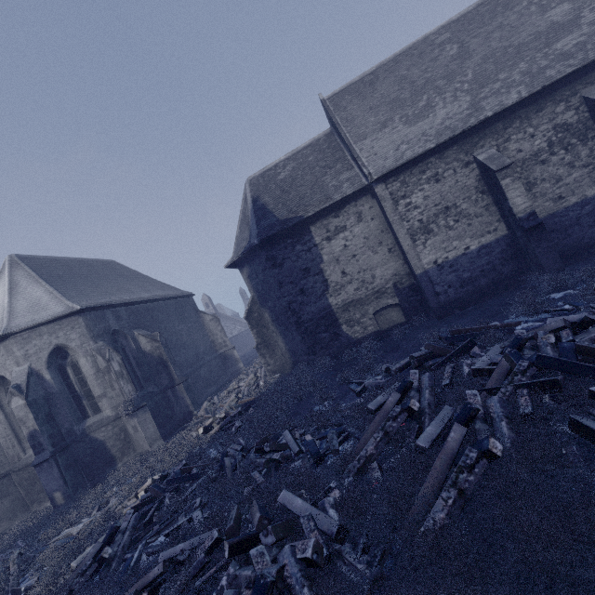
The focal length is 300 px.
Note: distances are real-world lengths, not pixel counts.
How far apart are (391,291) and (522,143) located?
25.9ft

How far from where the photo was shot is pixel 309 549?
385 centimetres

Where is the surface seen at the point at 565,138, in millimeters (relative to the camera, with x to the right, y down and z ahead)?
(10727, -6340, 11898)

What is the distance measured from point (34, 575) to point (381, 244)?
15.9 meters

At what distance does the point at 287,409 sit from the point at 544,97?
52.1ft

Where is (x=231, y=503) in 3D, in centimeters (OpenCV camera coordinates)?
(-148, 459, 662)

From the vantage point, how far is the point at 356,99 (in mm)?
15938

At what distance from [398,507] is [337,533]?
98cm

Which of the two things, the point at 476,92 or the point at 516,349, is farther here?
the point at 476,92

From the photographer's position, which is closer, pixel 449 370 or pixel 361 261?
pixel 449 370

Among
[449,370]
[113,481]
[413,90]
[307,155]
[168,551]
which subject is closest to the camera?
[168,551]

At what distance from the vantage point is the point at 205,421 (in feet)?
45.7

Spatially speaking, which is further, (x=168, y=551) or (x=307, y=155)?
(x=307, y=155)

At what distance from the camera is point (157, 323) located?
18.8m

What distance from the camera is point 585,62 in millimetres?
11164

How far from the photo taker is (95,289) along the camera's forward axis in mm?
16812

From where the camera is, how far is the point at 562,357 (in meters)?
5.47

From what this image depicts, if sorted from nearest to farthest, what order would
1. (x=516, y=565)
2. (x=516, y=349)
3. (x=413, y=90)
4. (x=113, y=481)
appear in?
1. (x=516, y=565)
2. (x=516, y=349)
3. (x=113, y=481)
4. (x=413, y=90)

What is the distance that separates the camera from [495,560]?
2.95 m

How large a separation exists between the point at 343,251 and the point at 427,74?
9.62 metres

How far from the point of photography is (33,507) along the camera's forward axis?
1282cm

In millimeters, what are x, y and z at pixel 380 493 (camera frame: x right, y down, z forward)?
(1295, 3045, 4629)

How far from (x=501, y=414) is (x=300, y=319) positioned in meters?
10.9
